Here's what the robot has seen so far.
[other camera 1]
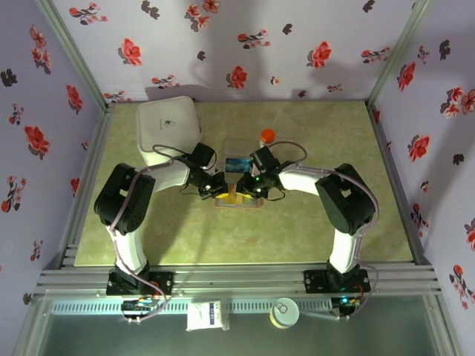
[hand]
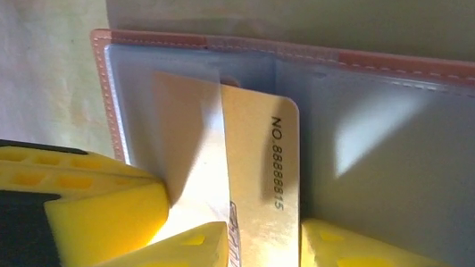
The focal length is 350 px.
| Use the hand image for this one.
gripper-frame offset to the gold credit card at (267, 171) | 0.1 cm to the right; 2.1 cm up; 0.1 cm forward |
